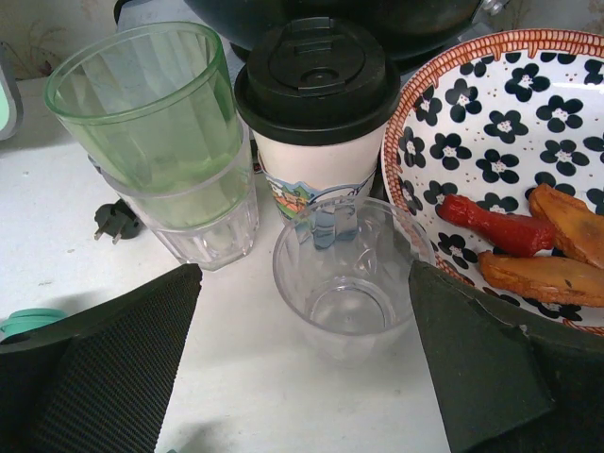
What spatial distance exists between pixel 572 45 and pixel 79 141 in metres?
0.298

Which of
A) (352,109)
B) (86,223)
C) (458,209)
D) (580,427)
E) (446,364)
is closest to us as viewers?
(580,427)

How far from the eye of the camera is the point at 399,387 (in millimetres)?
205

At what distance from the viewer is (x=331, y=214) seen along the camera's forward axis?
195 millimetres

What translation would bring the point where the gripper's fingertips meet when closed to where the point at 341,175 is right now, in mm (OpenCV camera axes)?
(26, -47, 55)

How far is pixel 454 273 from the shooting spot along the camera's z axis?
193 mm

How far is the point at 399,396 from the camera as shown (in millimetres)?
202

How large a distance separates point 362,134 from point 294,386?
14.2cm

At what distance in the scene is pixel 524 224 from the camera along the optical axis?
0.674 ft

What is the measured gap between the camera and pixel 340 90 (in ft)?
0.556

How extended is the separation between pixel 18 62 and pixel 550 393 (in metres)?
0.598

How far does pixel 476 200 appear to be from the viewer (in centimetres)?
23.4

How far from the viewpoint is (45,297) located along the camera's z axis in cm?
25.5

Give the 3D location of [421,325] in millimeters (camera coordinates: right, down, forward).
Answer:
(43, 36, 136)

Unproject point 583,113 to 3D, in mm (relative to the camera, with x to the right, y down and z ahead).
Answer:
(188, -77, 247)

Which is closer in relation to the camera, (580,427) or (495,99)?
(580,427)

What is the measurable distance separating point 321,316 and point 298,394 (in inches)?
1.85

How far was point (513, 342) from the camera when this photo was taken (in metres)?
0.075

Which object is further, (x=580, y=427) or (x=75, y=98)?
(x=75, y=98)

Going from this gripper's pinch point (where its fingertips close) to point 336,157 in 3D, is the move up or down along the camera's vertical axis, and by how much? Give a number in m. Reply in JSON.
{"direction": "up", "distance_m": 0.054}

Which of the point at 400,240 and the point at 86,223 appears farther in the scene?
the point at 86,223

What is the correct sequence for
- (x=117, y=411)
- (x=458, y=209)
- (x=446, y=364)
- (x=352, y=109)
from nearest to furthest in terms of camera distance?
1. (x=117, y=411)
2. (x=446, y=364)
3. (x=352, y=109)
4. (x=458, y=209)

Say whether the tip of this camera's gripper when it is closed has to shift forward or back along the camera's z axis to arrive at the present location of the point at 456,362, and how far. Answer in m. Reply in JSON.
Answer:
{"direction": "back", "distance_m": 0.044}

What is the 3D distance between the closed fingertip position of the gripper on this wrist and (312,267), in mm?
73

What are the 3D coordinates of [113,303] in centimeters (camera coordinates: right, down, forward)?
(-5.2, 2.0, 10.0)

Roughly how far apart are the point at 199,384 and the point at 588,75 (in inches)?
12.47

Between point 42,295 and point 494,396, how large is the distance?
0.284 meters
